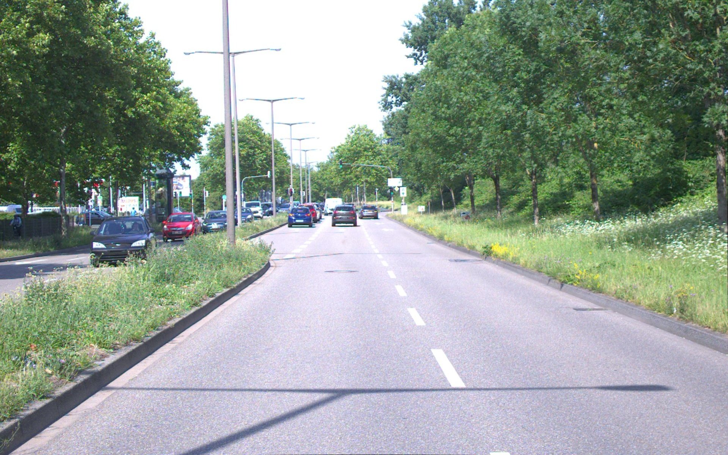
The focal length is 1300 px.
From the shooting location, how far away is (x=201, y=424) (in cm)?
925

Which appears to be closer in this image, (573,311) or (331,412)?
(331,412)

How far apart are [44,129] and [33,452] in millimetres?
53049

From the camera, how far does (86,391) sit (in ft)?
33.1

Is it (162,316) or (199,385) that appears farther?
(162,316)

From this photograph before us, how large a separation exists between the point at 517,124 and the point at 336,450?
3751 centimetres

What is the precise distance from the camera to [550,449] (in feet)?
27.7

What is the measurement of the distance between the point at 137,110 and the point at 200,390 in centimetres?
5883

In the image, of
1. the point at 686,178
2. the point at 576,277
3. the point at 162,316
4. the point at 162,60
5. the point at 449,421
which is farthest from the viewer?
the point at 162,60

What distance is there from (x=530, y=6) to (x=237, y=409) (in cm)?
3470

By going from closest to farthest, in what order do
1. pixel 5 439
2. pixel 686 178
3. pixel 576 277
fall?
1. pixel 5 439
2. pixel 576 277
3. pixel 686 178

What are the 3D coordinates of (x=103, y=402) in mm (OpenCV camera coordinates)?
(-2052, 1420, 10335)

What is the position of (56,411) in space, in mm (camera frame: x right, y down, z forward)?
(-2142, 1317, 9121)

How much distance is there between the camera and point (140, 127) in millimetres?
70117

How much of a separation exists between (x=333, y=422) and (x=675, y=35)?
64.1 ft

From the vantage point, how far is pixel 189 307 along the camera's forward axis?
57.2ft

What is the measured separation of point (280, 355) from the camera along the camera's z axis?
13.7 meters

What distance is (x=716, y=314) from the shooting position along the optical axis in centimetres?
1534

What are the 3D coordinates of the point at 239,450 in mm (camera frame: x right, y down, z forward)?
(-776, 1438, 8265)

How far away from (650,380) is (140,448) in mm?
5328

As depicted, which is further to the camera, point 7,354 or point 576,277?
point 576,277

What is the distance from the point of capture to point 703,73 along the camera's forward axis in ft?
88.2

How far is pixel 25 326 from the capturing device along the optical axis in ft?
43.0
